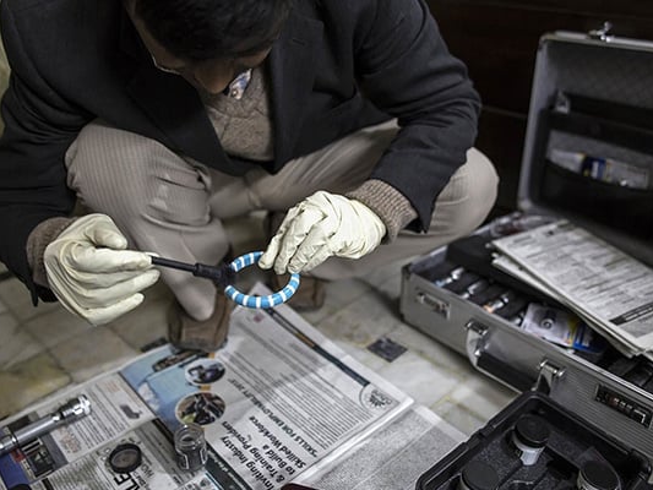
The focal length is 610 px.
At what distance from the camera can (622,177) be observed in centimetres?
107

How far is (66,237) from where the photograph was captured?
27.4 inches

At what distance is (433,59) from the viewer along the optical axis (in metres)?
0.82

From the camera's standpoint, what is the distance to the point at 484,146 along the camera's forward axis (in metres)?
1.24

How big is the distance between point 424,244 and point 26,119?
608 millimetres

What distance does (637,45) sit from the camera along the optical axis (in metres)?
0.93

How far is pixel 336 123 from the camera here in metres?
0.92

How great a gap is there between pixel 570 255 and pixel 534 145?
0.25m

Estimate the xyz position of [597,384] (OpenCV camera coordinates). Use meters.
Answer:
(0.34, 0.18, 0.79)

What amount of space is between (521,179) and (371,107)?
0.38m

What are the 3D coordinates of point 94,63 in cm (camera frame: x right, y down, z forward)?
(-28, -22, 74)

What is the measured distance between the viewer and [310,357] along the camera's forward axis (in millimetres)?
939

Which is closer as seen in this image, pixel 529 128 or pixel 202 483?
pixel 202 483

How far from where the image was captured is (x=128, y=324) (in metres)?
1.04

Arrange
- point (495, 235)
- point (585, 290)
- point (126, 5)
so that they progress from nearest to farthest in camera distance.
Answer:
point (126, 5), point (585, 290), point (495, 235)

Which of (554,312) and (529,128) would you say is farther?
(529,128)

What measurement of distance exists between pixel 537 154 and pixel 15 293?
1009 millimetres

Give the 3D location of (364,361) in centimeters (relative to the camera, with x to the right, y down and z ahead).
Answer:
(6, 18, 96)

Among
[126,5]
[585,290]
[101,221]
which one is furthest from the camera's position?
[585,290]

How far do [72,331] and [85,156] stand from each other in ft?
1.14

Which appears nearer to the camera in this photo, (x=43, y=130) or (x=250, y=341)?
(x=43, y=130)

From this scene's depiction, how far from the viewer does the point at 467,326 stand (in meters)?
0.92

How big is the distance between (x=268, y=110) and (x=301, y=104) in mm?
45
